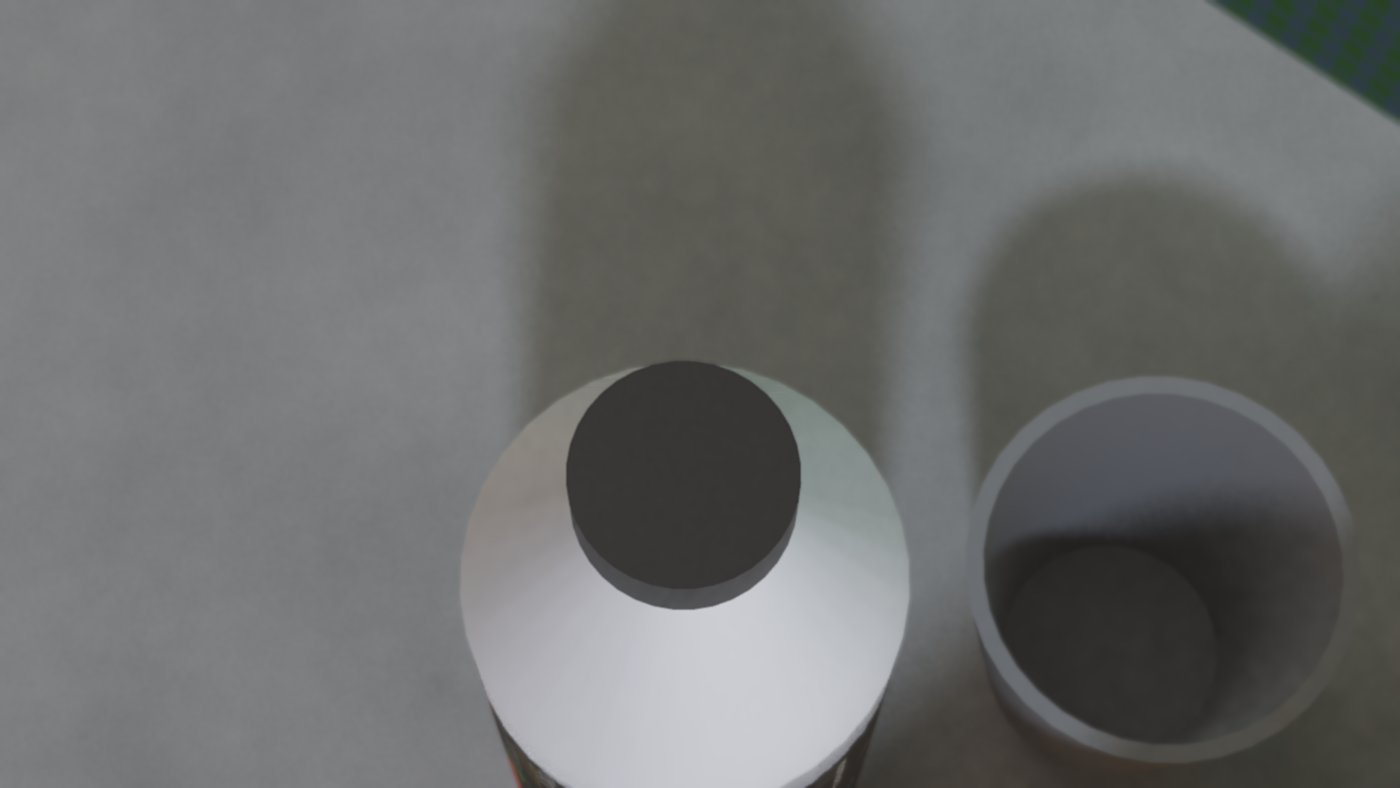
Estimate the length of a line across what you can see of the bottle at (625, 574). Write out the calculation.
Actual span ≈ 6.5 cm
Opposite edges: (461, 574), (908, 574)
Apparent span = 908 − 461 = 447 px
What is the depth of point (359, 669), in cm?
61.9
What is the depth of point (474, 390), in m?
0.633
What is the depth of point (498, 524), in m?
0.466
